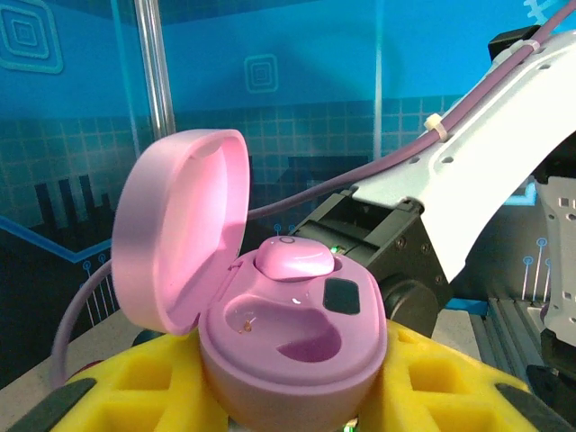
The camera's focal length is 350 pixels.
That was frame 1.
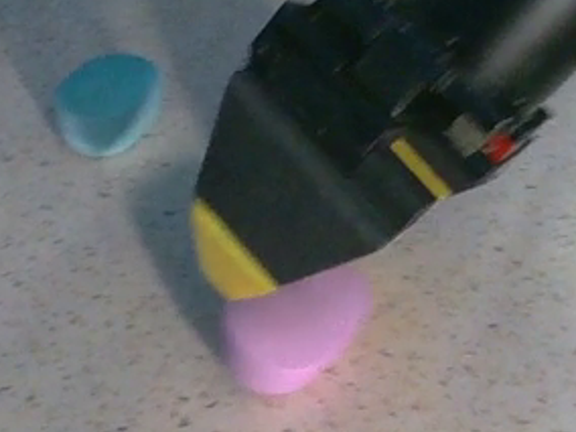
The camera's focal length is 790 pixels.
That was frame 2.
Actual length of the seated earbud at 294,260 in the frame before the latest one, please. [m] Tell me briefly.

That's around 0.020 m.

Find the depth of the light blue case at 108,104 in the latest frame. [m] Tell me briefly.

Close to 0.359 m.

